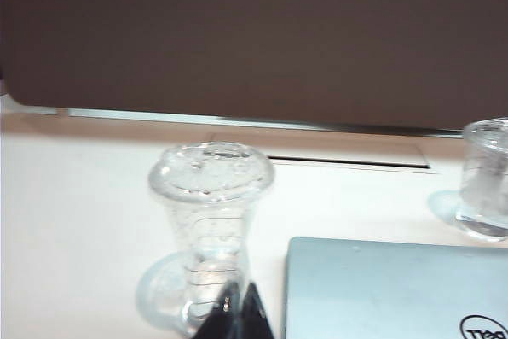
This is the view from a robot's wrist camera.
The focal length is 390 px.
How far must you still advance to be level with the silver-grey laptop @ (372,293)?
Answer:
18.0 cm
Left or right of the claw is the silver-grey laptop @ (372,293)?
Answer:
Right
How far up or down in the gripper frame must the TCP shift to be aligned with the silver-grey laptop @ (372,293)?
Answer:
Down by 21.4 cm
